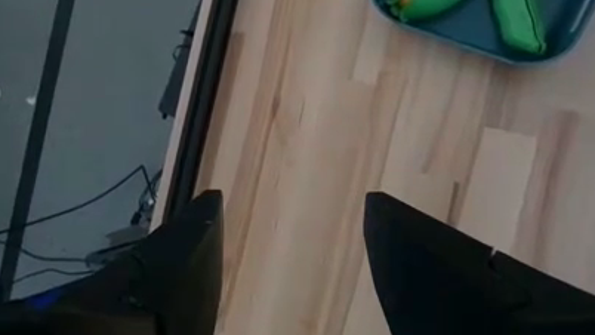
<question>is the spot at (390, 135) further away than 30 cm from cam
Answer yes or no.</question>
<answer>Yes</answer>
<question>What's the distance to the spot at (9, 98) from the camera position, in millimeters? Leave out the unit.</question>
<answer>1621</answer>
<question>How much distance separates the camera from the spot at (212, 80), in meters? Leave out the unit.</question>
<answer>0.484</answer>
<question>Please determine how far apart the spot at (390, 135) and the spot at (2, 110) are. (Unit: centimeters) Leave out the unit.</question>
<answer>166.4</answer>
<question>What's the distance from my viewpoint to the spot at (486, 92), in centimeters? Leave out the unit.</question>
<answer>42.2</answer>
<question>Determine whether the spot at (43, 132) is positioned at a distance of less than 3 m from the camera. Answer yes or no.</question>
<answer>Yes</answer>
